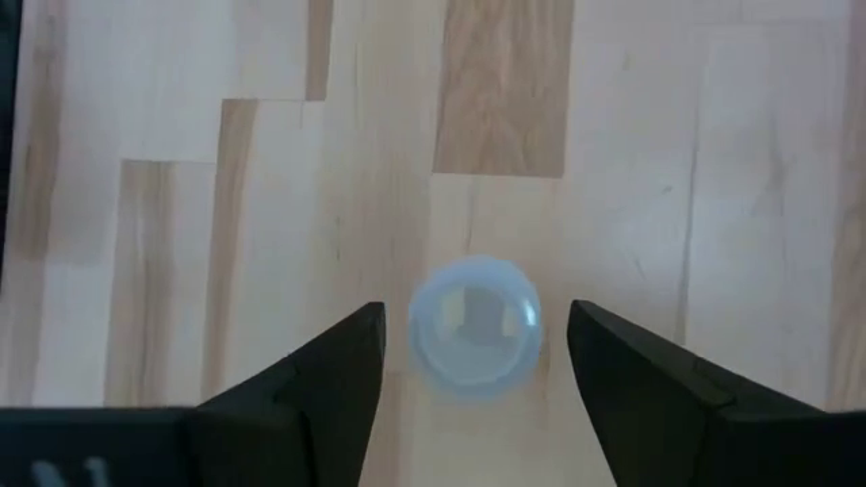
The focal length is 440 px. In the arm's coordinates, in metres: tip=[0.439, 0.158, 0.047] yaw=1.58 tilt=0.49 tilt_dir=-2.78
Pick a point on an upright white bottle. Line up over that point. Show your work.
Upright white bottle: pixel (472, 326)
Spot straight below the gripper: (482, 321)
Offset right in the picture ≈ -0.001 m
Offset up in the picture ≈ -0.001 m
Picture right, in the arm's axes = (cos(yaw), sin(yaw)) = (cos(1.58), sin(1.58)) = (-0.009, 1.000)
Picture up, in the arm's axes = (-sin(yaw), cos(yaw)) = (-1.000, -0.009)
Move = offset right × picture right + offset up × picture up = -0.001 × (-0.009, 1.000) + (-0.001) × (-1.000, -0.009) = (0.001, -0.001) m
Goal = tip + move = (0.439, 0.158) + (0.001, -0.001) = (0.440, 0.157) m
Length of the move = √(0.001² + (-0.001)²) = 0.001 m
Lined up before the move (within 0.02 m)? 0.001 < 0.02, so yes
